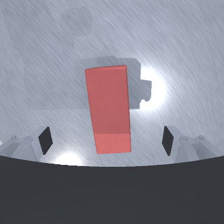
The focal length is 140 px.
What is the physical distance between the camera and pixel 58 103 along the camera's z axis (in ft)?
0.689

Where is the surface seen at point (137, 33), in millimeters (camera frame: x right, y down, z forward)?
(34, -106, 172)

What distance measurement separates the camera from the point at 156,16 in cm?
16.2

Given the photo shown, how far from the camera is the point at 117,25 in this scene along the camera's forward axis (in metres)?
0.169

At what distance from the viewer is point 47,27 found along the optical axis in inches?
6.75

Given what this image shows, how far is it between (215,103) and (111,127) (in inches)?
7.26

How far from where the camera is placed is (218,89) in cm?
19.1

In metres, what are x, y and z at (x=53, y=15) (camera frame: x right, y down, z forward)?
(-0.086, -0.140, 0.165)

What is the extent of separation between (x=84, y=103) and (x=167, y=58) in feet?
0.447

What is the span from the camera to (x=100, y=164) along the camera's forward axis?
0.806 ft

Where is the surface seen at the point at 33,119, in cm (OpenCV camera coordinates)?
(-13.5, 1.3, 22.2)

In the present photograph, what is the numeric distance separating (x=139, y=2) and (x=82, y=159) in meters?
0.266

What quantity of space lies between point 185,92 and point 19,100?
0.271 m

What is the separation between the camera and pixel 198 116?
0.683 feet

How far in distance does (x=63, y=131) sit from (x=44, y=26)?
0.169 meters

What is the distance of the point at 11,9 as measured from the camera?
0.516 feet

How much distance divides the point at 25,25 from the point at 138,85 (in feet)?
0.666

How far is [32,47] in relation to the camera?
0.181 m
